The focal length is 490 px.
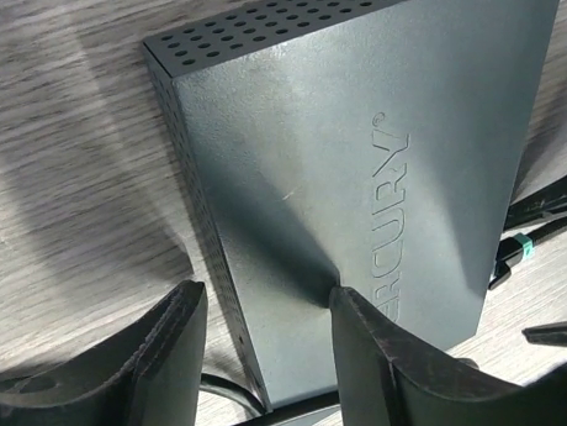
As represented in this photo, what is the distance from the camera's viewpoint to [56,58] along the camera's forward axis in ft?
0.328

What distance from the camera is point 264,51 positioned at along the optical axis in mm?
95

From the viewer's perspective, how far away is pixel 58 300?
0.134 m

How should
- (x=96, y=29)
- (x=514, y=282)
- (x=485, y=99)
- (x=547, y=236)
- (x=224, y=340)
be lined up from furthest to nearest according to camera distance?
(x=514, y=282) > (x=547, y=236) > (x=224, y=340) > (x=485, y=99) > (x=96, y=29)

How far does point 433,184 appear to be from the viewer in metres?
0.140

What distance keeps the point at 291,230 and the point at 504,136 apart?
6.9cm

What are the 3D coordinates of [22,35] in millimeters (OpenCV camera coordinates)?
(-51, -35, 95)

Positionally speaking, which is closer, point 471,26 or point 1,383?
point 471,26

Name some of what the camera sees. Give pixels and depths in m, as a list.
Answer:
- switch (376, 156): 0.124 m
- table (5, 120): 0.102 m

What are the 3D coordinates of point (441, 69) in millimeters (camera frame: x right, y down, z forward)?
(38, -34, 117)

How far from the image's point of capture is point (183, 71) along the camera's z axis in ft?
0.303

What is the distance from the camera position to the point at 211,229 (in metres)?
0.121

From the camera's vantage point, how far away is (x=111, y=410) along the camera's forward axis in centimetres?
6.1

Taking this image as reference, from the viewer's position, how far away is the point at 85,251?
12.9cm

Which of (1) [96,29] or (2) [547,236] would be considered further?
(2) [547,236]

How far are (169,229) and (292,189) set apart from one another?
41 mm

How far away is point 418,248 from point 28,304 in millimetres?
117

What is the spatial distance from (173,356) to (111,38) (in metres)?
0.067
